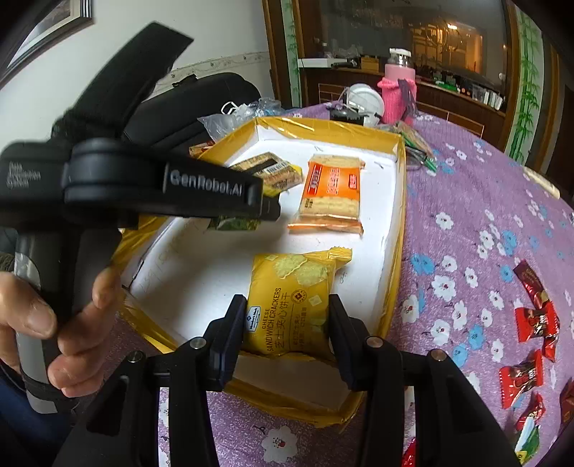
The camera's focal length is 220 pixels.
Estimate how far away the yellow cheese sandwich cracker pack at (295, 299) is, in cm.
11.7
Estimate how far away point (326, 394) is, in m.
0.112
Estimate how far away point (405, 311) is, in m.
0.128
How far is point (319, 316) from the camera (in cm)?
10.2
